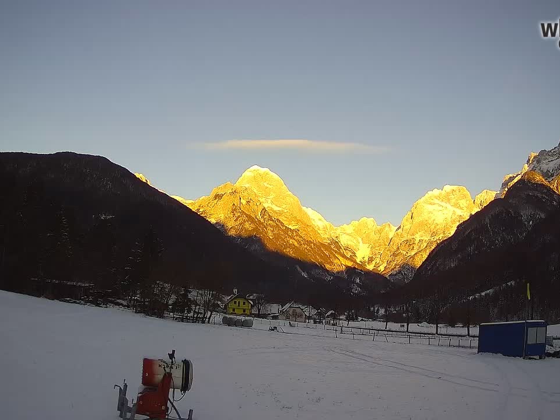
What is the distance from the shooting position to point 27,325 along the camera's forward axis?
1233 inches

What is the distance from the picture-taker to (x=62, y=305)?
53.5 m

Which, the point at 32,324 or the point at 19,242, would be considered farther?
the point at 19,242

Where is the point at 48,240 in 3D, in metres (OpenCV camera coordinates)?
(-31.39, 4.15, 68.14)

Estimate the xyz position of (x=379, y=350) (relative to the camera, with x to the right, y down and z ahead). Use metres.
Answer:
(10.41, 14.71, 53.37)

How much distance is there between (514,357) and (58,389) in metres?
43.8

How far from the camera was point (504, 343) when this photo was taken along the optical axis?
51.5m

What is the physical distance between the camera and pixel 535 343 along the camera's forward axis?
160 ft

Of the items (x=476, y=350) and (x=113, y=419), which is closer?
(x=113, y=419)

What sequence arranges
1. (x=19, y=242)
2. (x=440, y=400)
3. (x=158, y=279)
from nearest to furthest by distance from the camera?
(x=440, y=400), (x=19, y=242), (x=158, y=279)

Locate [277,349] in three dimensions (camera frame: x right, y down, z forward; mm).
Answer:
(-259, 12961, 47223)

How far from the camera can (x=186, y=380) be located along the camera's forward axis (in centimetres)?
1730

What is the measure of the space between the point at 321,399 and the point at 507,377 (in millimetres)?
17624

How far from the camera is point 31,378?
19.6m

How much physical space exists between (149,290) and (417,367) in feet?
152

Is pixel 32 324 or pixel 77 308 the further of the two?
pixel 77 308

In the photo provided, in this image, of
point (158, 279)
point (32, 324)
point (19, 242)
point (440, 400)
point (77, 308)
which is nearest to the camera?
point (440, 400)

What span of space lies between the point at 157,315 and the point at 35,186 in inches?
1121

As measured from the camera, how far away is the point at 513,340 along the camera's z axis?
1986 inches

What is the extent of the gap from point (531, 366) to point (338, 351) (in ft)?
54.6

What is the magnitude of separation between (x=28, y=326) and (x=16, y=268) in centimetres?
3857

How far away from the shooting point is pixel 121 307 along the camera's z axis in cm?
7778

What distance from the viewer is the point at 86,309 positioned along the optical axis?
186 ft
